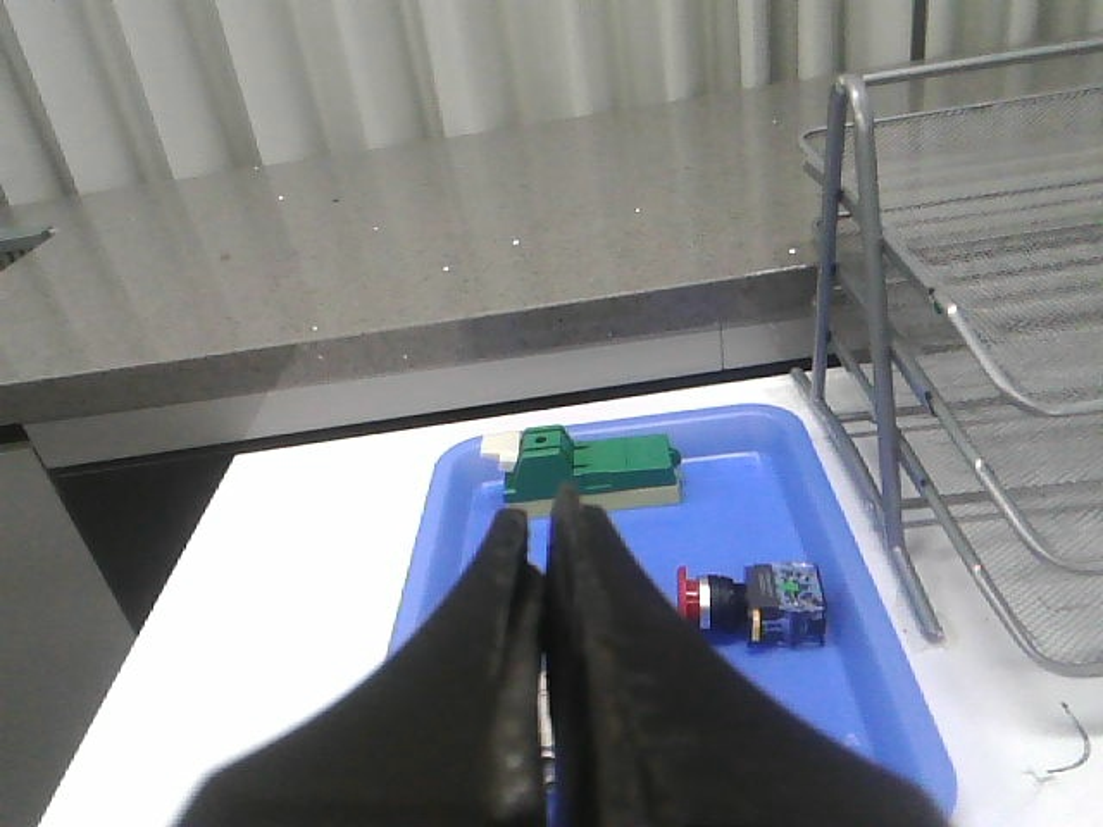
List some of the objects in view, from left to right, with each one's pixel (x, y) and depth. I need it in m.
- green plastic part: [548, 457], 0.555 m
- black cylindrical part: [728, 609], 0.450 m
- blue tray: [757, 488], 0.568 m

